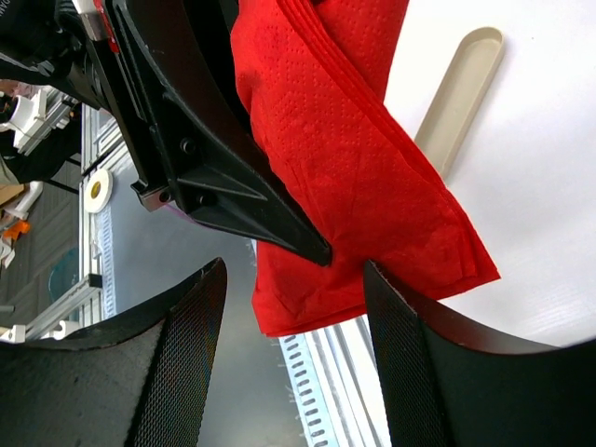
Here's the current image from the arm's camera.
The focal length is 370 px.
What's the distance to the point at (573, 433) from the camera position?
From the lens, the point at (573, 433) is about 1.6 inches away.
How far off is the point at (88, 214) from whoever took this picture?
The scene depth at the point at (88, 214) is 33.2 inches.
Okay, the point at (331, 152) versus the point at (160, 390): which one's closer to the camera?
When the point at (331, 152) and the point at (160, 390) are compared by distance to the camera, the closer is the point at (160, 390).
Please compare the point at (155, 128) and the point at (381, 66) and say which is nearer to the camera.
Weighing the point at (155, 128) against the point at (381, 66) for camera distance, the nearer is the point at (381, 66).
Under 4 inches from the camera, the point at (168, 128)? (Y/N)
N
